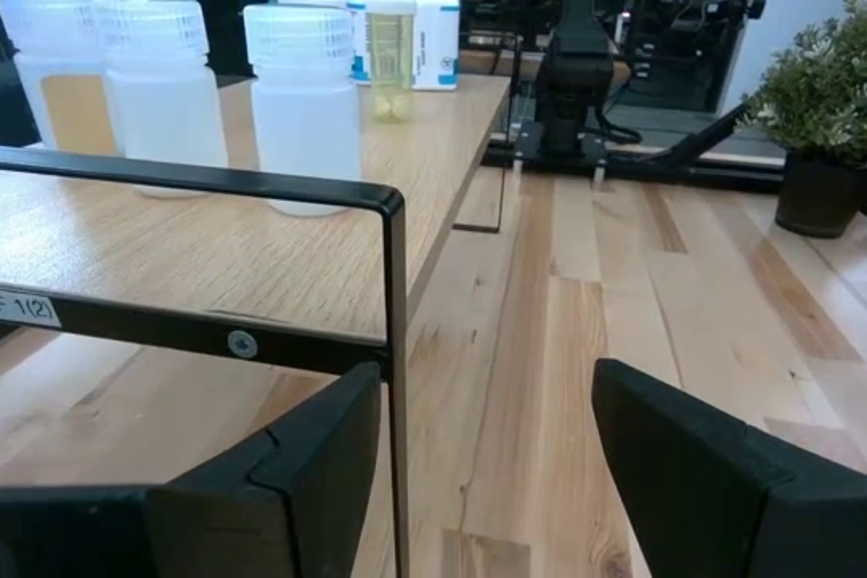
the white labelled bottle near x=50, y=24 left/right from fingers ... Left by 5.7in.
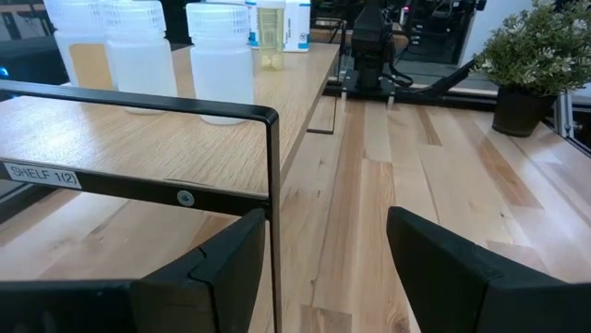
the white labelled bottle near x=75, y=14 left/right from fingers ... Left by 5.7in.
